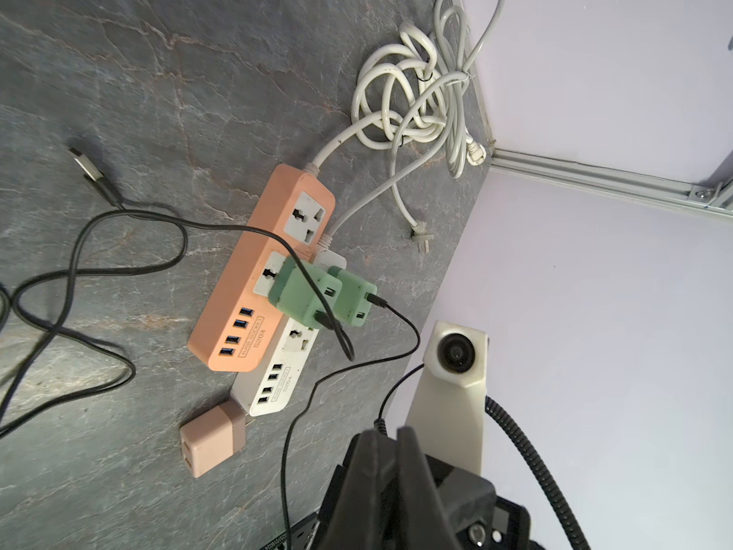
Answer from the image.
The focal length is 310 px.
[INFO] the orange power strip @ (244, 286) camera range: 0.235 m
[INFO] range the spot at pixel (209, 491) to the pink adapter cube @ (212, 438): 0.101 m
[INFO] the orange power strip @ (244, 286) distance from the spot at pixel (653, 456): 0.712 m
